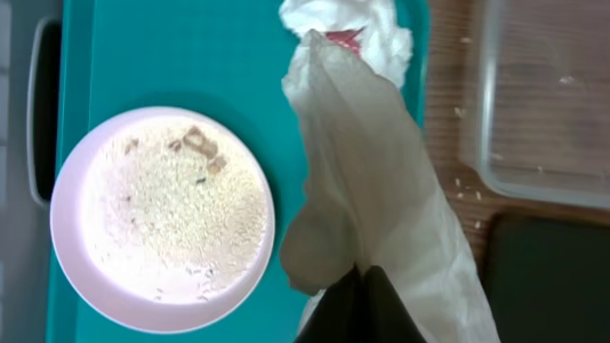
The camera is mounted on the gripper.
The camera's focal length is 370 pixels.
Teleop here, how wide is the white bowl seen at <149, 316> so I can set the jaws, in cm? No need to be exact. approx. 18 centimetres
